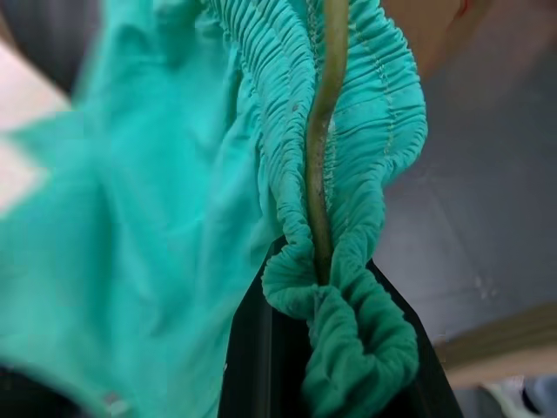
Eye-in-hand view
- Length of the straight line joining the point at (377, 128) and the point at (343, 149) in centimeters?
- approx. 1.2 cm
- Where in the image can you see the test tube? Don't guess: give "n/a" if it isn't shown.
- n/a
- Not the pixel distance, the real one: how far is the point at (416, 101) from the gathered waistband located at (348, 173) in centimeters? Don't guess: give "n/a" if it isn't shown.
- approx. 3.1 cm
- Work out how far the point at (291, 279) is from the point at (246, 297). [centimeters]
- approx. 0.9 cm
